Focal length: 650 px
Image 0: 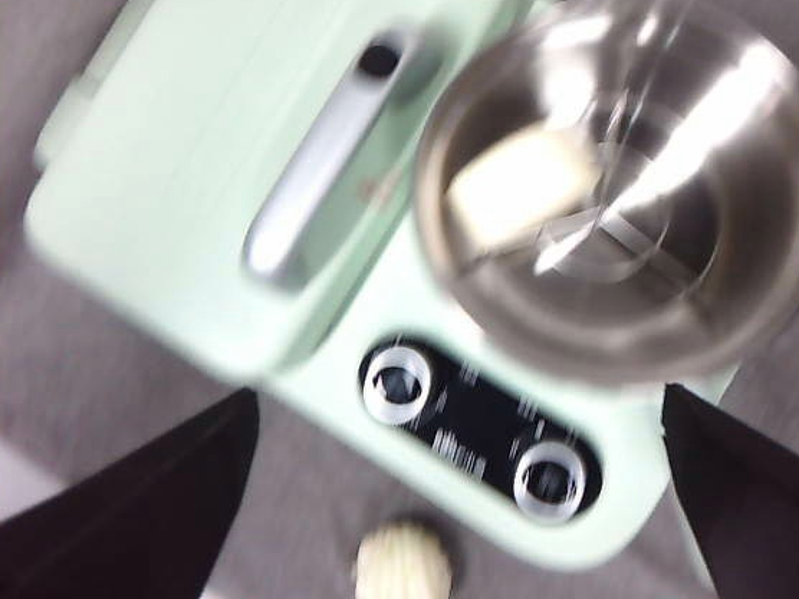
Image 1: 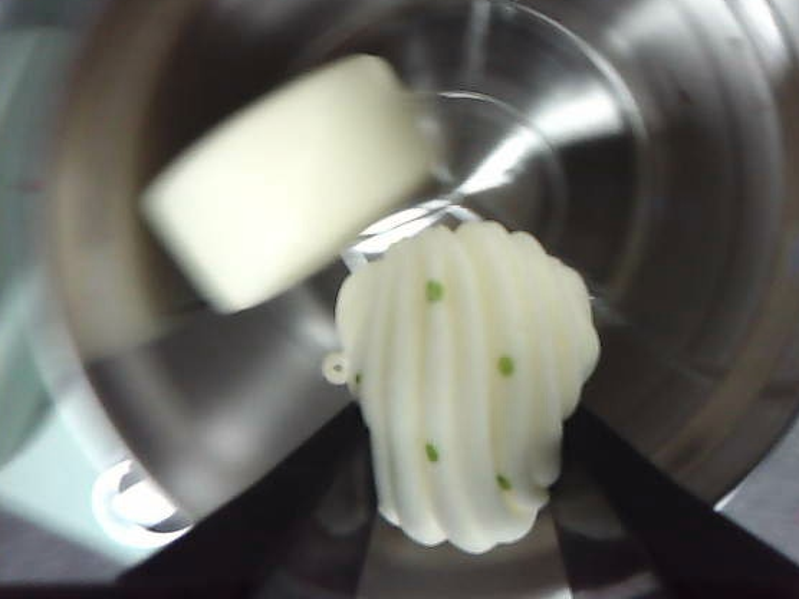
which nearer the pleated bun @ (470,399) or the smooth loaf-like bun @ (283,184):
the pleated bun
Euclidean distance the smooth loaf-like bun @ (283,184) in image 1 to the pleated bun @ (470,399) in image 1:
6.5 cm
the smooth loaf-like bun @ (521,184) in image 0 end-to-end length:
6.2 cm
